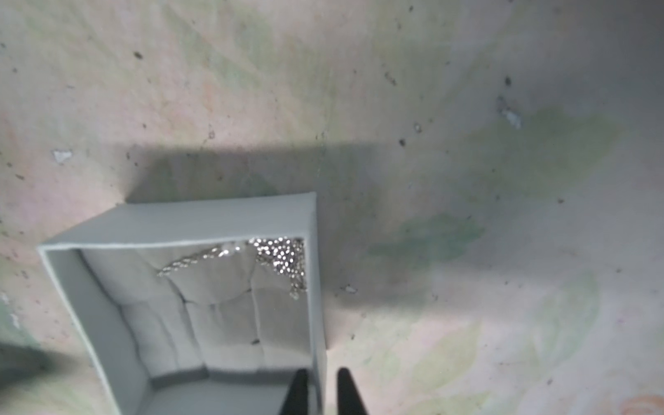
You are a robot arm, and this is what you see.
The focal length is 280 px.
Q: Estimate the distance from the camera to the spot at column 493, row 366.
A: Roughly 5.0 inches.
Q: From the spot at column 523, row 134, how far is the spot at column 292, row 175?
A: Roughly 3.0 inches.
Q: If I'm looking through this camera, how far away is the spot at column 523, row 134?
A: Roughly 3.7 inches.
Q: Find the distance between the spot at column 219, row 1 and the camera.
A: Roughly 3.2 inches.
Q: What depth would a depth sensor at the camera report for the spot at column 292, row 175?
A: Roughly 3.8 inches.
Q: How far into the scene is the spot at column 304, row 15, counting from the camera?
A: Roughly 3.2 inches.
